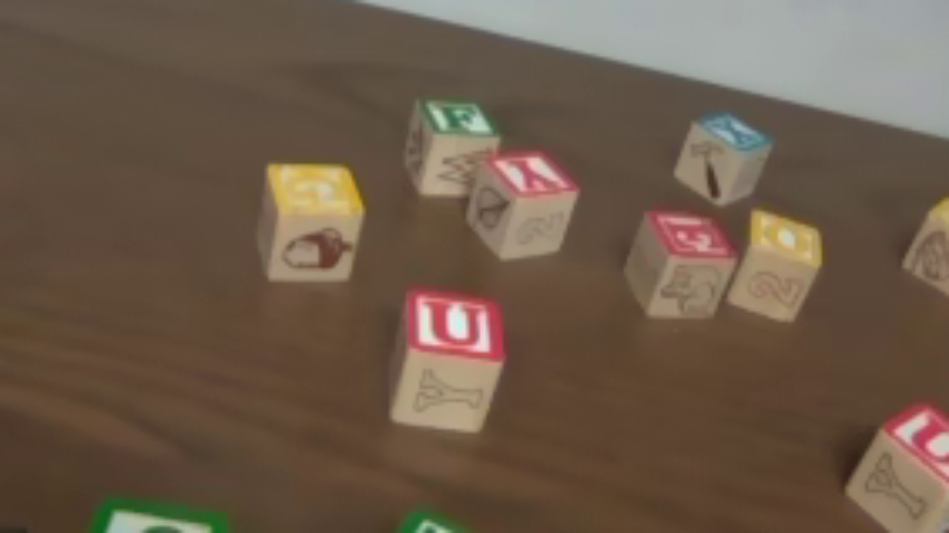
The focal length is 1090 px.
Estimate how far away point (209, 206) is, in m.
0.411
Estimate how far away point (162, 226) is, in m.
0.394
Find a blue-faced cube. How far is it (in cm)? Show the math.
Pixel: (722, 159)
Edges: (688, 138), (757, 179)
Span in pixels = √((757 − 688)² + (179 − 138)²) = 80 px
Real span ≈ 3.7 cm
Depth = focal length × real span ÷ span in pixels = 1090 × 3.7 ÷ 80 = 50.4 cm
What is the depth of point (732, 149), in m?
0.500
